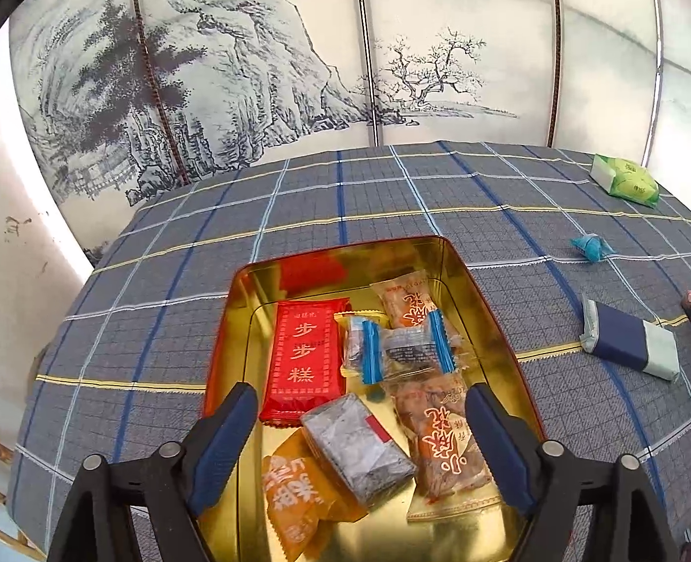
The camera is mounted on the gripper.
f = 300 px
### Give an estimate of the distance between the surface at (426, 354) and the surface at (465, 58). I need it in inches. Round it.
28 in.

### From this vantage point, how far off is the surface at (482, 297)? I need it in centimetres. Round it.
18 cm.

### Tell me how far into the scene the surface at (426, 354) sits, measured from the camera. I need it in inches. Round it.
7 in.

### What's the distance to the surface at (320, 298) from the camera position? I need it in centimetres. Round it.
27 cm.

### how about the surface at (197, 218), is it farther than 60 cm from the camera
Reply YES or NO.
NO.

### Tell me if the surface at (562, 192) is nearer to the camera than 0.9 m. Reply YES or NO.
YES.

